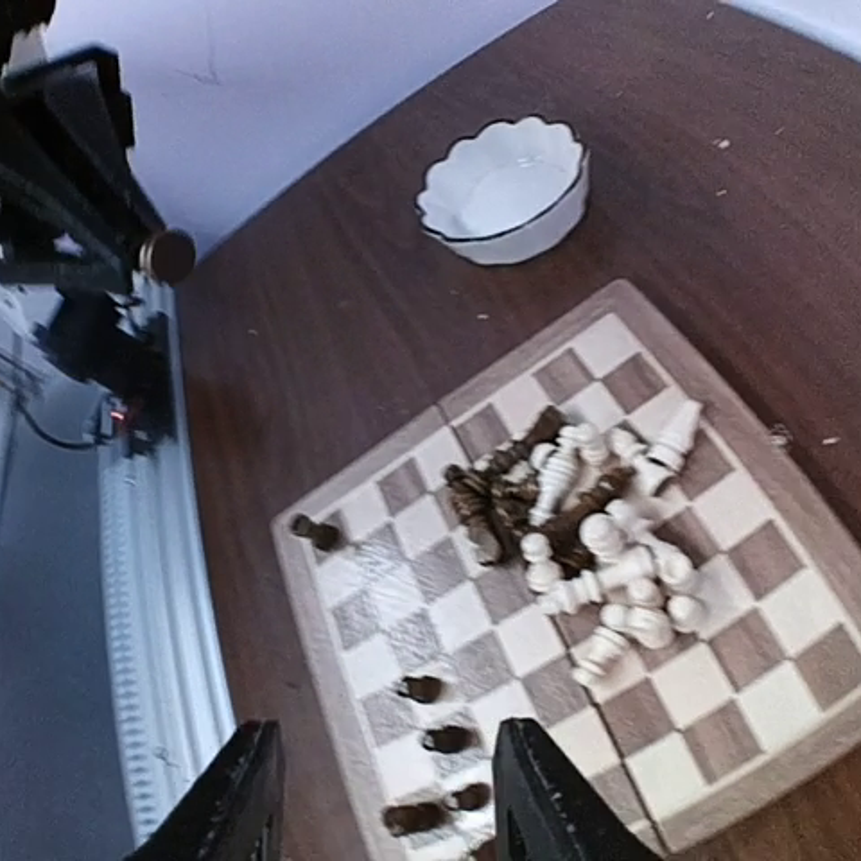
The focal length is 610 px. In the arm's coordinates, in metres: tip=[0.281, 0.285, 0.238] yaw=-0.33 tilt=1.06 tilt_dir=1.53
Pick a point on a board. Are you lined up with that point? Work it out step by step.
Board: at (705, 725)
Going straight down, the gripper lands at: (597, 753)
Gap right in the image ≈ 0.056 m
Gap up in the image ≈ 0.004 m
Image right, in the arm's axes = (cos(yaw), sin(yaw)) = (cos(-0.33), sin(-0.33)) = (0.946, -0.324)
Image up, in the arm's axes = (-sin(yaw), cos(yaw)) = (0.324, 0.946)
Move = gap right * image right + gap up * image up = 0.056 * (0.946, -0.324) + 0.004 * (0.324, 0.946) = (0.054, -0.014) m
Target = tip + move = (0.281, 0.285) + (0.054, -0.014) = (0.335, 0.271) m
Distance to move = sqrt(0.054^2 + (-0.014)^2) = 0.056 m
Lined up (within 0.02 m)? 0.056 >= 0.02, so no
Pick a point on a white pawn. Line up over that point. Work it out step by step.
White pawn: at (542, 573)
Going straight down, the gripper lands at: (597, 753)
Gap right in the image ≈ -0.007 m
Gap up in the image ≈ 0.086 m
Image right, in the arm's axes = (cos(yaw), sin(yaw)) = (cos(-0.33), sin(-0.33)) = (0.946, -0.324)
Image up, in the arm's axes = (-sin(yaw), cos(yaw)) = (0.324, 0.946)
Move = gap right * image right + gap up * image up = -0.007 * (0.946, -0.324) + 0.086 * (0.324, 0.946) = (0.021, 0.084) m
Target = tip + move = (0.281, 0.285) + (0.021, 0.084) = (0.302, 0.369) m
Distance to move = sqrt(0.021^2 + 0.084^2) = 0.087 m
Lined up to begin with (within 0.02 m)? 0.087 >= 0.02, so no
